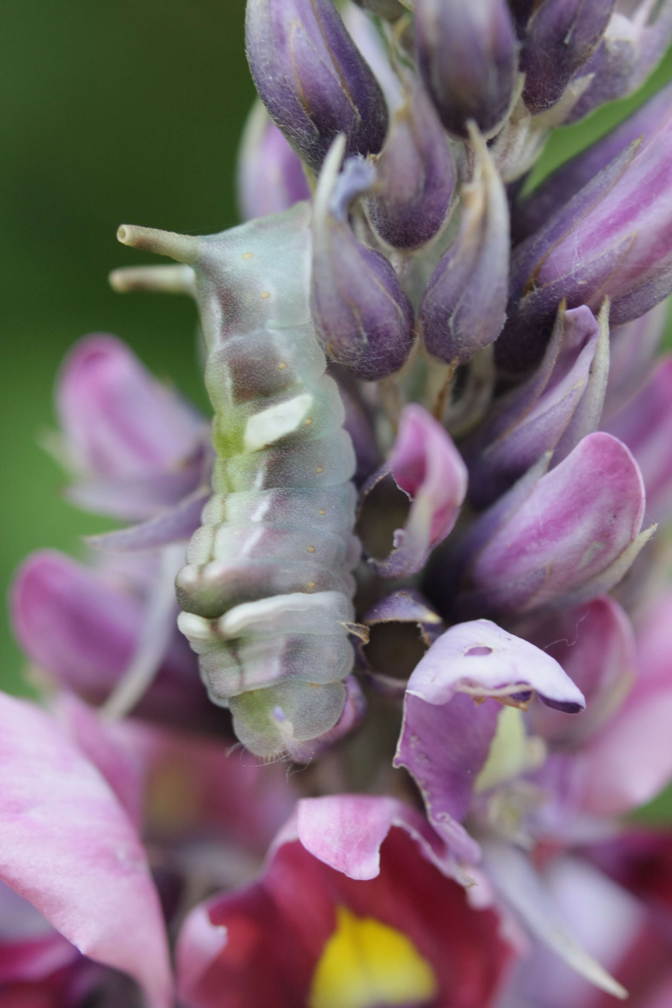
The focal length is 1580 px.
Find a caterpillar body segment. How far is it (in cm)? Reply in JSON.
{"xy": [269, 490], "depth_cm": 6.1}
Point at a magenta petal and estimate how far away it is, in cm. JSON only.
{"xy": [100, 639], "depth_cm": 7.8}
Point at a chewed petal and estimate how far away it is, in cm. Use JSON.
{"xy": [425, 490], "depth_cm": 5.7}
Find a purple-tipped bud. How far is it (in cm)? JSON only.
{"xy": [355, 280], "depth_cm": 5.9}
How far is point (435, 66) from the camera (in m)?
0.06
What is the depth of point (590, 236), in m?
0.06
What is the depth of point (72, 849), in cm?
6.4
